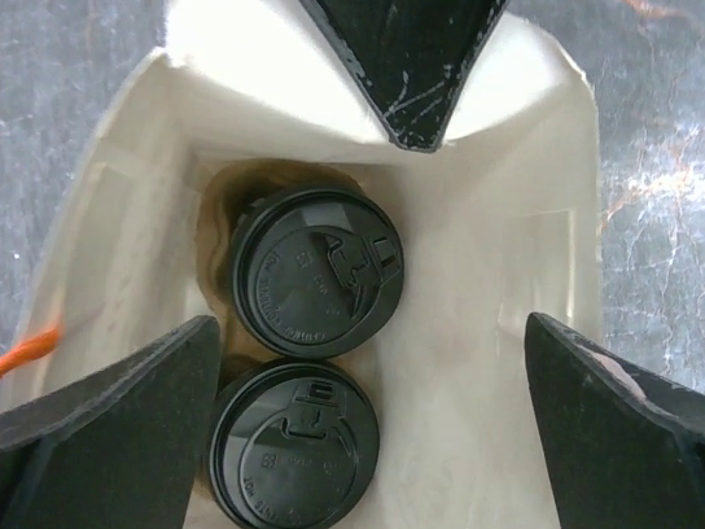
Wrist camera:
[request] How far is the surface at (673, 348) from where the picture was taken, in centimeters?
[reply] approximately 31.9 cm
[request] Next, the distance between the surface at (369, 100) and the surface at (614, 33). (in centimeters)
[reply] approximately 26.4 cm
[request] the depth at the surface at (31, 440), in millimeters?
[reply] approximately 74 mm
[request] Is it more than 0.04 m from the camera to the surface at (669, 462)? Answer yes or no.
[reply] yes
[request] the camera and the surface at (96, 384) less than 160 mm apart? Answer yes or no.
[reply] yes
